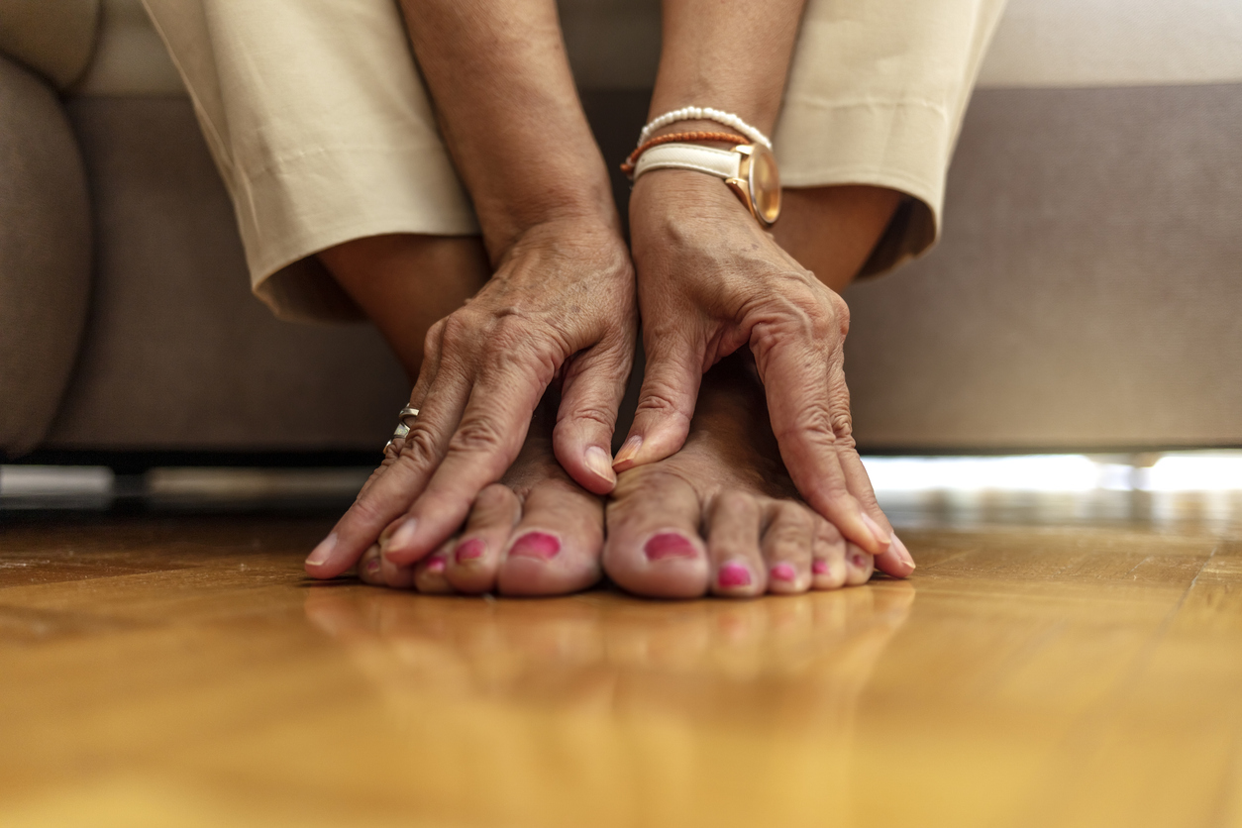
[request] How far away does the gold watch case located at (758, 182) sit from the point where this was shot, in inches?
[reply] The camera is 18.2 inches from the gold watch case located at (758, 182).
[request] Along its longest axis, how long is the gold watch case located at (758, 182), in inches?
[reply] My estimate is 1.3 inches.
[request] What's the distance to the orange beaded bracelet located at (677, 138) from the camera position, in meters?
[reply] The camera is 0.461 meters from the orange beaded bracelet located at (677, 138).
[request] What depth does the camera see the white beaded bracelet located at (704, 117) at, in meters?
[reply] The white beaded bracelet located at (704, 117) sits about 0.463 meters away.
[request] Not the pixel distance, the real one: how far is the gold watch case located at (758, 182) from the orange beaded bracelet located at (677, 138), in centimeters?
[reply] Roughly 3.8 centimeters.
